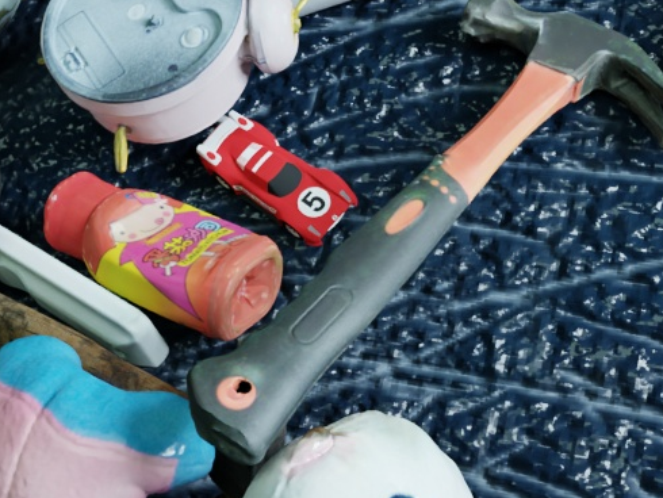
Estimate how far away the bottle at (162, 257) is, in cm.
67.5
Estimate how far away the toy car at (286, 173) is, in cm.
68.9
